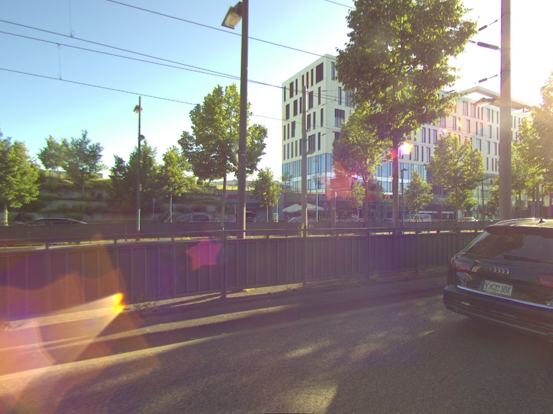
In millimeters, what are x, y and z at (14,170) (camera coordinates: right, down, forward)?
(-16783, -2232, 22504)

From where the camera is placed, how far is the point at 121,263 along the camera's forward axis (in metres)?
4.36

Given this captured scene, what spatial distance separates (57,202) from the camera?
1439 inches

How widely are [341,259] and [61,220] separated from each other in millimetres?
13289

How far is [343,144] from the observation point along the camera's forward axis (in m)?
20.6

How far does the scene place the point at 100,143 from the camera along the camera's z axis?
41414 millimetres

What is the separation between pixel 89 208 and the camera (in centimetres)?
3792

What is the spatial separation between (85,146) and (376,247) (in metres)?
40.2

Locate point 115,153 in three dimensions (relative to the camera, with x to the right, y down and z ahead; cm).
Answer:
(-1756, -566, 3791)

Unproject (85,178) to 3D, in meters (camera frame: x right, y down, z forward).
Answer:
(-25.47, -3.64, 46.62)

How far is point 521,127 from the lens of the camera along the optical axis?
13118 millimetres

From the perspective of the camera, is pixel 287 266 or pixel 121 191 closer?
pixel 287 266

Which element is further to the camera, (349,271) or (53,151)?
(53,151)

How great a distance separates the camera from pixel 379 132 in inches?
304

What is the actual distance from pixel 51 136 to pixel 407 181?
48763mm

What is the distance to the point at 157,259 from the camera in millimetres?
4578

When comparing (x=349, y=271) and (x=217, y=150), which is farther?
(x=217, y=150)

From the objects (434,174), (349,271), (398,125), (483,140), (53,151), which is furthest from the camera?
(483,140)

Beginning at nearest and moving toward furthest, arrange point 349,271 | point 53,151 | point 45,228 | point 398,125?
point 349,271 < point 398,125 < point 45,228 < point 53,151

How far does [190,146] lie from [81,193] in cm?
2919

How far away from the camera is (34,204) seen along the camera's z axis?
35995 mm

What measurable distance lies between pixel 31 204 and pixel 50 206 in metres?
1.66

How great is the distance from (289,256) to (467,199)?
47.9 metres
